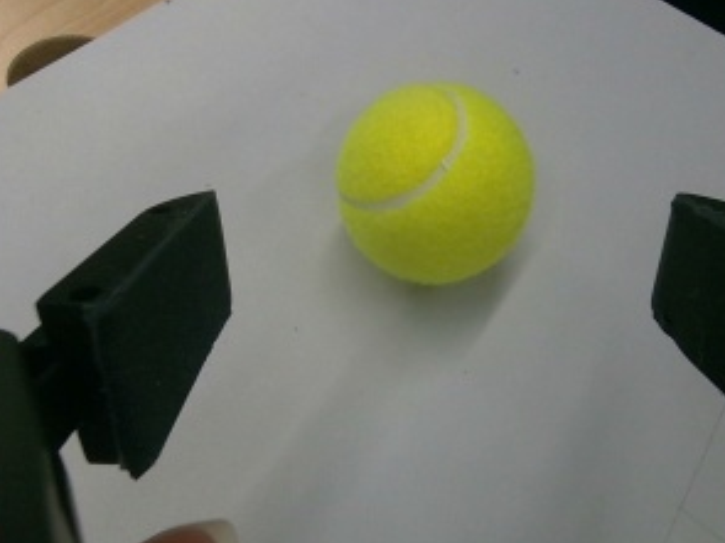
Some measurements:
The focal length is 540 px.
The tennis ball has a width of 6.0 cm.
